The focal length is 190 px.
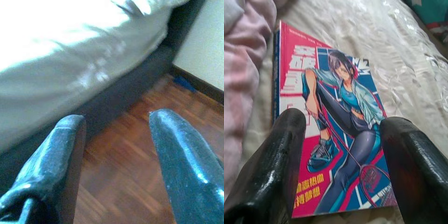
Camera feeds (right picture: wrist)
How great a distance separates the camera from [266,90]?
0.560 ft

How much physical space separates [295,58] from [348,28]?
0.219m

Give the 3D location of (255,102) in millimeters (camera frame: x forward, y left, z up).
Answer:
(157, 69, 8)

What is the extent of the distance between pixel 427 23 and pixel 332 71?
0.864m

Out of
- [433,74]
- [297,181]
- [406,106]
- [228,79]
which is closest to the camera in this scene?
[297,181]

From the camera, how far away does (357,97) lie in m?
0.250

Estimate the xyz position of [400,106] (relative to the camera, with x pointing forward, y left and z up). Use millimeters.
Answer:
(350, -120, 10)

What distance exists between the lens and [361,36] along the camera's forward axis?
41.1cm

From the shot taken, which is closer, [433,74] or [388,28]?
[388,28]

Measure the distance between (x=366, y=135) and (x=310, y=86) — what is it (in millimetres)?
86

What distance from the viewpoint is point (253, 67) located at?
0.519 feet

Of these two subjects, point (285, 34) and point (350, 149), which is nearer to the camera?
point (350, 149)

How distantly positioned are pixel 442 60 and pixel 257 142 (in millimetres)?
935

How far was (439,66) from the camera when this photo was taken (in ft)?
2.616

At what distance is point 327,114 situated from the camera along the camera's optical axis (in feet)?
0.650

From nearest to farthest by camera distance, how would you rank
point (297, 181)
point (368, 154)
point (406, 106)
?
point (297, 181)
point (368, 154)
point (406, 106)

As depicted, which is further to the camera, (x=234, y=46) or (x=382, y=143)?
(x=234, y=46)

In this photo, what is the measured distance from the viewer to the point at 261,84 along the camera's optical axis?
0.559 ft

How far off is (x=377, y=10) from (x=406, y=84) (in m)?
0.313

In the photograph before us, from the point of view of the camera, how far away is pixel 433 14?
33.98 inches

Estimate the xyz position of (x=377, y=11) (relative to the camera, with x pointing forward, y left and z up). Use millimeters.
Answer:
(596, -133, 320)

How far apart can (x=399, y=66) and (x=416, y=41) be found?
373 mm

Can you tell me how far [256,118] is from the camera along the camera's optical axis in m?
0.152
